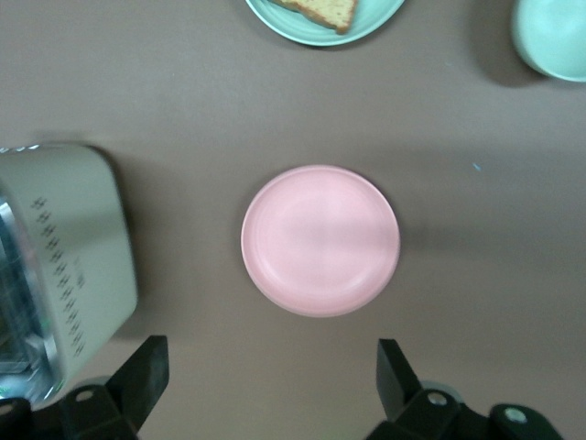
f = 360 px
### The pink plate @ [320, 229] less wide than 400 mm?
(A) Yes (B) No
A

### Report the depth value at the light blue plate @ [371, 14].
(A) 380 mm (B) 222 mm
A

